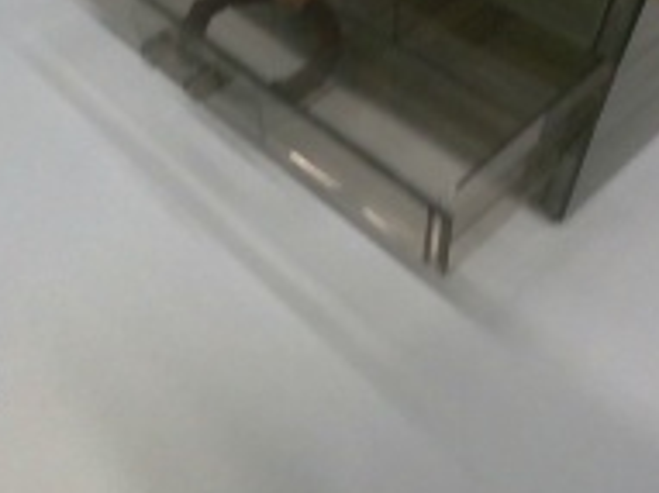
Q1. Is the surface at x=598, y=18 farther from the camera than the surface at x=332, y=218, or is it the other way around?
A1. surface at x=332, y=218

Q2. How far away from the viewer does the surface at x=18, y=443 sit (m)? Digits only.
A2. 0.224

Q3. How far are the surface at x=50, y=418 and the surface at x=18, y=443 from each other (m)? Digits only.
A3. 0.011

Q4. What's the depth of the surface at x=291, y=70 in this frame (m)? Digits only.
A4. 0.315

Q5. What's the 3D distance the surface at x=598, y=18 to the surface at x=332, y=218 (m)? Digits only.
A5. 0.111

